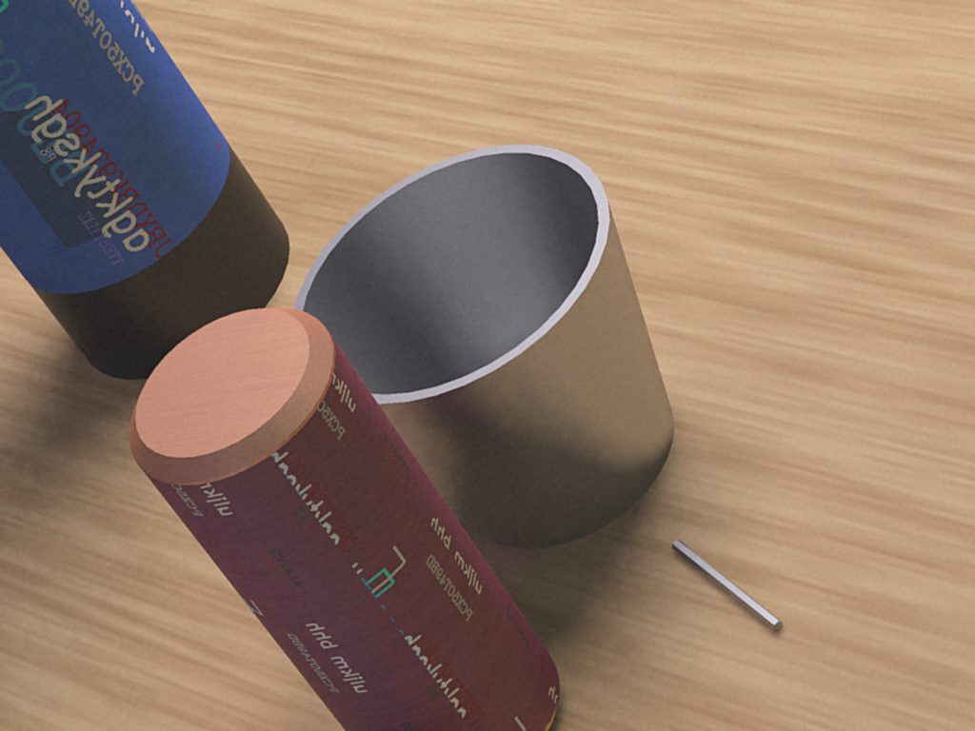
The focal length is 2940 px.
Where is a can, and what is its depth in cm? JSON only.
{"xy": [336, 531], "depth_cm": 67.0}
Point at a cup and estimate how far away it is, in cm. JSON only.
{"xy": [473, 302], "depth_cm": 81.1}
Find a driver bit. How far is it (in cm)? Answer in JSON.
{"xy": [727, 585], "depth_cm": 74.3}
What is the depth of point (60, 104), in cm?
84.6
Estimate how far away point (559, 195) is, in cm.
78.1
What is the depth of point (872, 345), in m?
0.784
